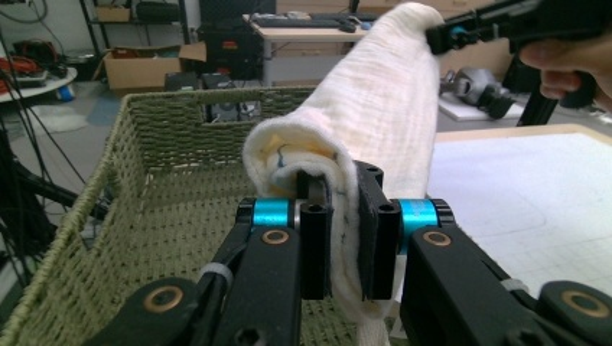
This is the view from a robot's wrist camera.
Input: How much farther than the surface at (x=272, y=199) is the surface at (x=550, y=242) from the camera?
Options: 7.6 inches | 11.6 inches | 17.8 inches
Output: 11.6 inches
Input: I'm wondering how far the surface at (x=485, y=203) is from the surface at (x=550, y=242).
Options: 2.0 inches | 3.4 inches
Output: 3.4 inches
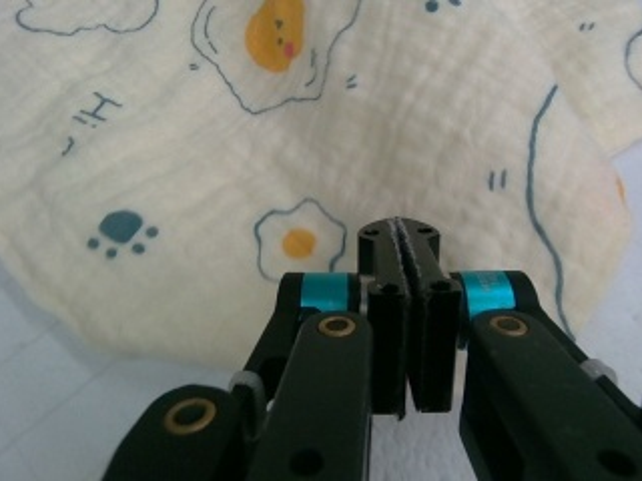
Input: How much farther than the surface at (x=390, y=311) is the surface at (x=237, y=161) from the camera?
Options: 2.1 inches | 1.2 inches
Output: 2.1 inches
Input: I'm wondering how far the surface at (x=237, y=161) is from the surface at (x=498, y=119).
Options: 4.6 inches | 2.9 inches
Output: 2.9 inches
